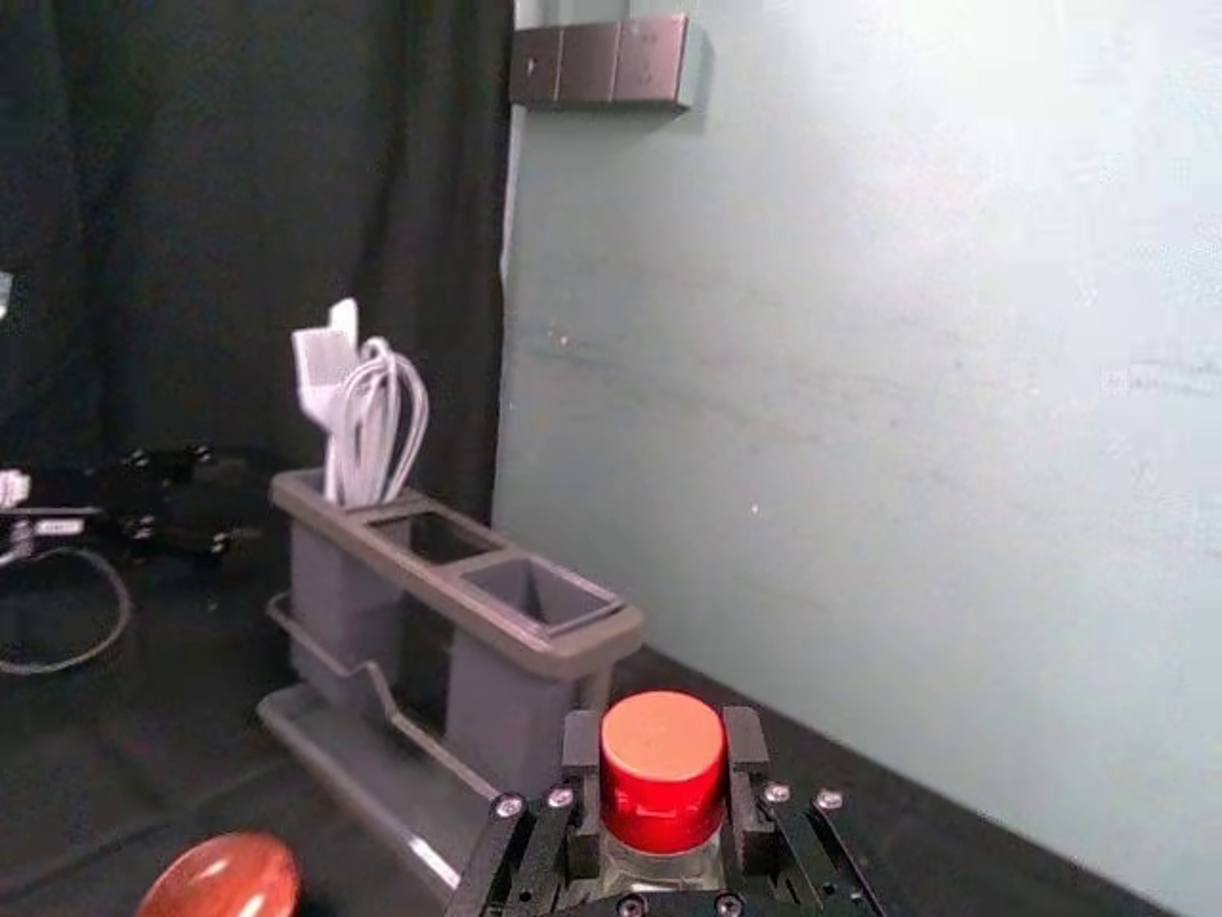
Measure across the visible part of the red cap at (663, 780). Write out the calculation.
Actual size ≈ 3.0 cm
Endpoints: (663, 690), (663, 854)
Apparent size = 854 - 690 = 164 px
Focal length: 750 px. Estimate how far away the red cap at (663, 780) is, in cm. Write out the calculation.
Distance = focal length × actual size / apparent size = 750 × 3.0 / 164 = 13.7 cm
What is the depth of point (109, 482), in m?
0.48
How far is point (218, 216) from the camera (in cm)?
85.1
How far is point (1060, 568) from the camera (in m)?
0.69
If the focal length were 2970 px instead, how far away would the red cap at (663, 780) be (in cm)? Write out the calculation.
Distance = focal length × actual size / apparent size = 2970 × 3.0 / 164 = 54.3 cm
